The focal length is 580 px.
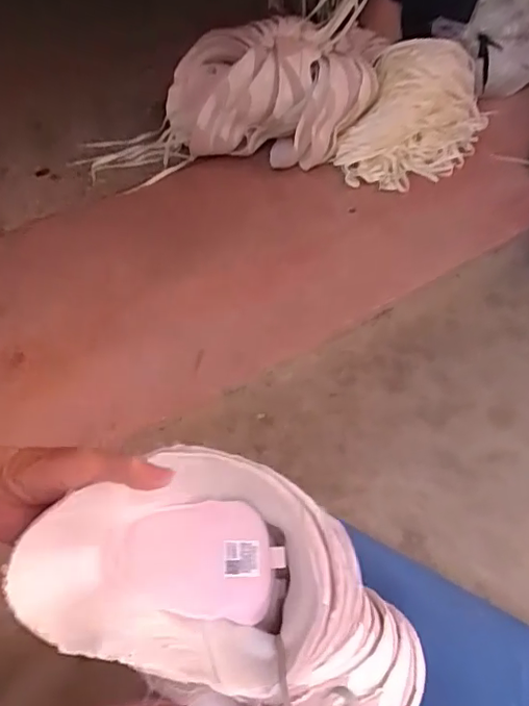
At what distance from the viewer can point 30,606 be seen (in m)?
0.328

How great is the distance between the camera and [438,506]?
0.748 meters

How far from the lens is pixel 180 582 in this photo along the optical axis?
39.1 centimetres

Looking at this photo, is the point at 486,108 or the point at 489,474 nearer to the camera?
the point at 489,474

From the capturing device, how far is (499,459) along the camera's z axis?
80.2 cm

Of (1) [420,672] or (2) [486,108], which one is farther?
(2) [486,108]

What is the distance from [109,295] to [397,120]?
0.684 m

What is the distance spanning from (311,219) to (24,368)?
0.602 metres

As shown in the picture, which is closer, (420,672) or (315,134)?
(420,672)

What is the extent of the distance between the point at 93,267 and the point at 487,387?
698 mm

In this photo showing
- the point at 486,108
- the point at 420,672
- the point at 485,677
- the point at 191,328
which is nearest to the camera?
the point at 420,672

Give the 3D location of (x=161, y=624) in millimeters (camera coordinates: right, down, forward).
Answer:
(-68, 179, 367)

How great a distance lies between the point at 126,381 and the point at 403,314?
0.462m

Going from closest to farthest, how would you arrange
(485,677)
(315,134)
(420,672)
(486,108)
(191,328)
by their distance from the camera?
(420,672) → (485,677) → (191,328) → (315,134) → (486,108)

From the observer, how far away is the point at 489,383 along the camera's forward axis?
0.896m

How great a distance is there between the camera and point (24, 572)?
333 mm

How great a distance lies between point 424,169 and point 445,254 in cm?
24.0

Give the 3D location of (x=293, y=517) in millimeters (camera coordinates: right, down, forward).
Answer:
(20, 117, 403)

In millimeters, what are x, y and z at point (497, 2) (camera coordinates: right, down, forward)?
(505, -751, 1357)

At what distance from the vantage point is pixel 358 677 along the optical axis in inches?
16.77

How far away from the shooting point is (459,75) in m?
1.266

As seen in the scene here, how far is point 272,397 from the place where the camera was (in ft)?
2.825

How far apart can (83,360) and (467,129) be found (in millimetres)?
950
